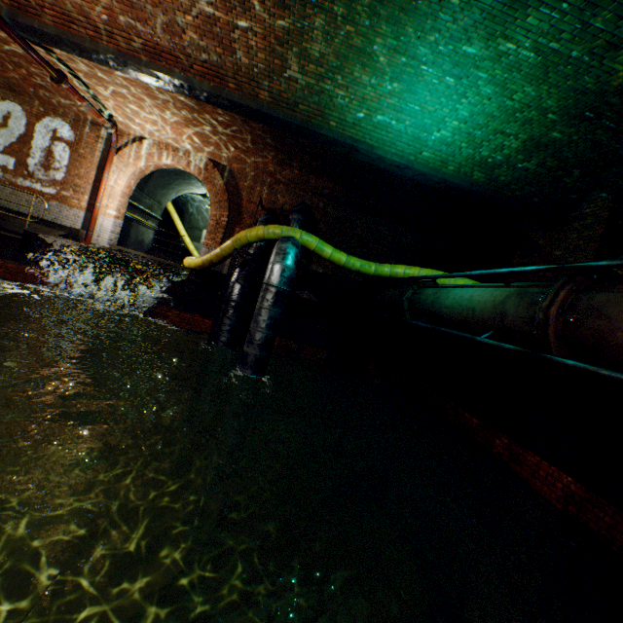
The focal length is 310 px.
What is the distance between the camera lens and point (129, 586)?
5.82 meters

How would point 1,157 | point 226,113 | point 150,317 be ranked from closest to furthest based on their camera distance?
point 226,113
point 150,317
point 1,157

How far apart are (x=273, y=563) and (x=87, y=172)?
43.4 feet

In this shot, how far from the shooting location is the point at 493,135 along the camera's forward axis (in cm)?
589

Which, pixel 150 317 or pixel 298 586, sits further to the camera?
pixel 150 317

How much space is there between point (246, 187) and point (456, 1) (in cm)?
879

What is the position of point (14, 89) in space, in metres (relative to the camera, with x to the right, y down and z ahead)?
(-9.81, -7.34, 10.27)

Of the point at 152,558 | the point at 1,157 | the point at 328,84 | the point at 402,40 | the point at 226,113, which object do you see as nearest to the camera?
the point at 402,40

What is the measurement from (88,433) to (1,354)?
3.46 meters

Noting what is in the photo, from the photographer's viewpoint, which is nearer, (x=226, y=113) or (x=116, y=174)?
(x=226, y=113)

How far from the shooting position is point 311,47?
5156 millimetres

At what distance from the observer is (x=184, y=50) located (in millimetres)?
5898

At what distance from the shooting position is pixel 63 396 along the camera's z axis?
9.41 meters

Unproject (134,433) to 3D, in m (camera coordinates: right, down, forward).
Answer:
(-5.18, 3.58, 9.14)

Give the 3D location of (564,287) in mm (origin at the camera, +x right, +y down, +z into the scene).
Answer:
(2875, -271, 3545)

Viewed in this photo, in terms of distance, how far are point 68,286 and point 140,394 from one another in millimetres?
3760

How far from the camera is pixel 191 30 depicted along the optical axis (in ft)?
18.0

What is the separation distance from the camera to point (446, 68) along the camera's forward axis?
481 cm

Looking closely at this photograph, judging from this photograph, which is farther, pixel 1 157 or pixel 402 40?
pixel 1 157

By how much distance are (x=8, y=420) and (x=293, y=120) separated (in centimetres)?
1064

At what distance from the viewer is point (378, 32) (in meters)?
4.55

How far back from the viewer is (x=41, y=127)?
10.7 m

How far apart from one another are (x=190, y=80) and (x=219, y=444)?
25.4 feet
